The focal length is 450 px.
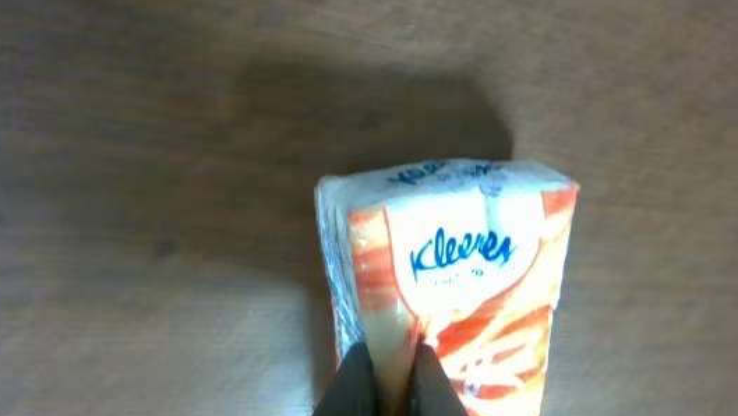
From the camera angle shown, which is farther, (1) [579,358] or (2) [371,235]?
(1) [579,358]

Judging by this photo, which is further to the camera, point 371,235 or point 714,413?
point 714,413

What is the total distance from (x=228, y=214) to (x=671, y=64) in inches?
4.76

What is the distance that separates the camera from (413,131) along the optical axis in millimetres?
102

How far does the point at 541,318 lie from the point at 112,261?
0.290ft

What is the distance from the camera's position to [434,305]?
80mm

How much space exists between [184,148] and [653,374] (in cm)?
16.5

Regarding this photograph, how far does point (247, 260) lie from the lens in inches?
3.92

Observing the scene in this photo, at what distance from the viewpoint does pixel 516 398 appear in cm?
9.7

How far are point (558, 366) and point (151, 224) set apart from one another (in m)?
0.120

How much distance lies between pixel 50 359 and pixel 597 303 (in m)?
0.141

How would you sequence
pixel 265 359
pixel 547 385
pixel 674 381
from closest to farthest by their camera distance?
pixel 265 359 < pixel 547 385 < pixel 674 381

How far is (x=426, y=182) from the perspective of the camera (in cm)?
8.4

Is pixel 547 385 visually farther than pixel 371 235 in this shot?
Yes

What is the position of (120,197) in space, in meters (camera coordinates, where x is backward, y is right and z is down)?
(-0.089, -0.048, -0.002)

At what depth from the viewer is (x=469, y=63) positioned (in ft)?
0.333

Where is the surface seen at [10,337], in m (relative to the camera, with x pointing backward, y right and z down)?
(-0.090, -0.070, 0.025)

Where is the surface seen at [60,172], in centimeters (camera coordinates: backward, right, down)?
(-8.5, -5.7, -0.7)

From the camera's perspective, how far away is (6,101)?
0.079 metres

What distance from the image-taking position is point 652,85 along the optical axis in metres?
0.119

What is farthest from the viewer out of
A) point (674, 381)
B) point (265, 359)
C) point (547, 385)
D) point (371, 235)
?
point (674, 381)

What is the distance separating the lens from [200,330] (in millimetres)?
101

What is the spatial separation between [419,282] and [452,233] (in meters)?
0.010
